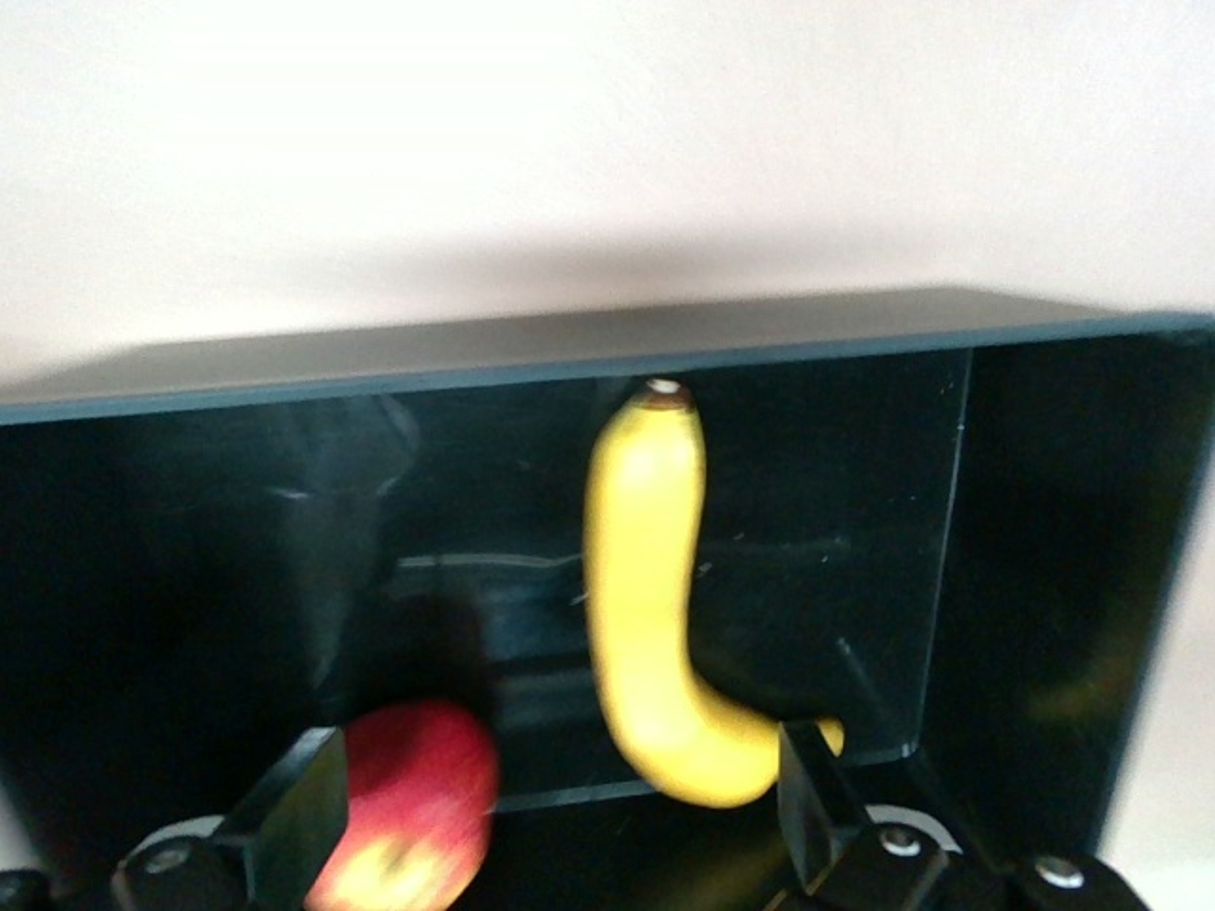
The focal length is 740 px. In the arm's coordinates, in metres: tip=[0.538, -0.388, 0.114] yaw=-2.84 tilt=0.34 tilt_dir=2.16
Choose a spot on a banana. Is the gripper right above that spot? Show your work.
Banana: pixel (697, 744)
Where the gripper would land: (550, 495)
Offset right in the image ~ 0.051 m
Offset up in the image ~ -0.095 m
Image right, in the arm's axes = (cos(yaw), sin(yaw)) = (cos(-2.84), sin(-2.84)) = (-0.955, -0.297)
Image up, in the arm's axes = (-sin(yaw), cos(yaw)) = (0.297, -0.955)
Move = offset right * image right + offset up * image up = 0.051 * (-0.955, -0.297) + (-0.095) * (0.297, -0.955) = (-0.077, 0.076) m
Target = tip + move = (0.538, -0.388) + (-0.077, 0.076) = (0.461, -0.312) m
Length of the move = sqrt((-0.077)**2 + 0.076**2) = 0.108 m
Lined up (within 0.02 m)? 0.108 >= 0.02, so no
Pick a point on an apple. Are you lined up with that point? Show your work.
Apple: pixel (411, 849)
Where the gripper would land: (550, 495)
Offset right in the image ~ -0.056 m
Offset up in the image ~ -0.099 m
Image right, in the arm's axes = (cos(yaw), sin(yaw)) = (cos(-2.84), sin(-2.84)) = (-0.955, -0.297)
Image up, in the arm's axes = (-sin(yaw), cos(yaw)) = (0.297, -0.955)
Move = offset right * image right + offset up * image up = -0.056 * (-0.955, -0.297) + (-0.099) * (0.297, -0.955) = (0.024, 0.111) m
Target = tip + move = (0.538, -0.388) + (0.024, 0.111) = (0.562, -0.277) m
Length of the move = sqrt(0.024**2 + 0.111**2) = 0.114 m
Lined up (within 0.02 m)? 0.114 >= 0.02, so no
